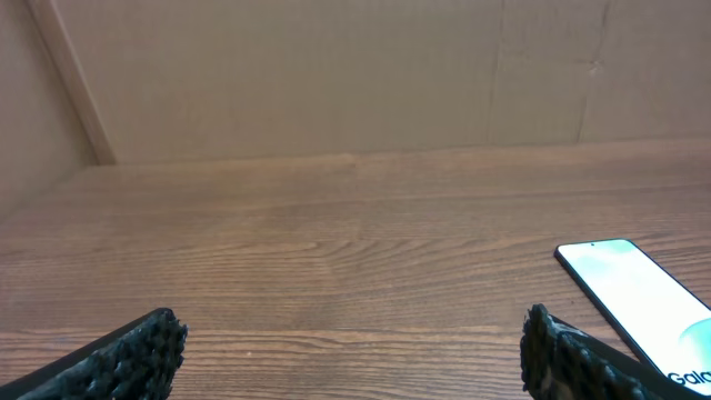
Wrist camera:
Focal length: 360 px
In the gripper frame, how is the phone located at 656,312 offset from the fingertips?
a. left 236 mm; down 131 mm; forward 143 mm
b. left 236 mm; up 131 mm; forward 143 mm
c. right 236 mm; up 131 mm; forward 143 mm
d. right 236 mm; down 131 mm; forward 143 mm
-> d.
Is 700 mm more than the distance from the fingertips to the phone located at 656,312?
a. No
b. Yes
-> b.
